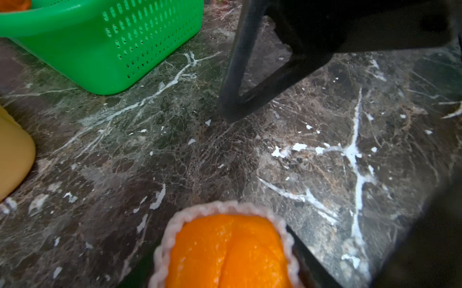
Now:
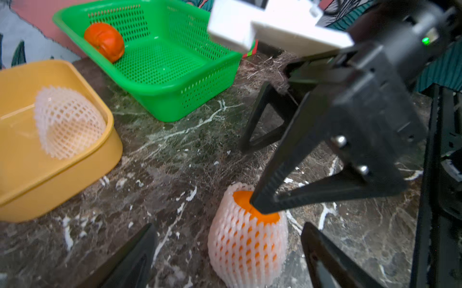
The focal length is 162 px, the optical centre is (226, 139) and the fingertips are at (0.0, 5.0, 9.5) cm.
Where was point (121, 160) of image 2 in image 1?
[37, 167]
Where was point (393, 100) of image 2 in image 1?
out of view
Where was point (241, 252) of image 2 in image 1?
out of view
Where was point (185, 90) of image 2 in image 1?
[114, 28]
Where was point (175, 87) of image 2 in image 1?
[84, 8]
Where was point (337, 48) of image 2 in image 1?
out of view
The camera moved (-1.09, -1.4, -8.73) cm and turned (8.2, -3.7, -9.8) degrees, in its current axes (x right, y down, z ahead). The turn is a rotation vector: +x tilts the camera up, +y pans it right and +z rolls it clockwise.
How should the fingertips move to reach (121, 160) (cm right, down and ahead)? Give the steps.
Match in image 1: (37, 167)
Lens distortion: small
Corrected for the turn = (37, 167) rotated by (-8.2, 3.7, 9.8) degrees = (53, 158)
Shift in x = 53 - 121 = -68 px
Pixels from centre = 53 - 226 = -173 px
Depth = (focal length * move right - pixels from centre * move ahead) / shift = (162 * (-1.09) - (-173) * (-8.73)) / (-68) = (-176.58 - 1510.29) / (-68) = -1686.87 / (-68) = 24.8 cm
Right of the camera = (x - centre x) * depth / focal length = (121 - 226) * 24.8 / 162 = -16.1 cm
Down from the camera = (y - centre y) * depth / focal length = (160 - 139) * 24.8 / 162 = 3.2 cm
Offset = (right, down, depth) - fingertips = (-16.1, 3.2, 24.8) - (0.0, 5.0, 9.5) = (-16.1, -1.8, 15.3) cm
Would the fingertips close on that exact spot? no
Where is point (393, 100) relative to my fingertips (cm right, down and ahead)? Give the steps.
Match in image 1: out of view, so can't triangulate
Estimated depth ~ 8.3 cm
Right of the camera = (x - centre x) * depth / focal length = (393 - 226) * 8.3 / 162 = 8.6 cm
Down from the camera = (y - centre y) * depth / focal length = (100 - 139) * 8.3 / 162 = -2.0 cm
Offset = (right, down, depth) - fingertips = (8.6, -2.0, 8.3) - (0.0, 5.0, 9.5) = (8.6, -7.0, -1.2) cm
Would the fingertips close on that exact spot? no
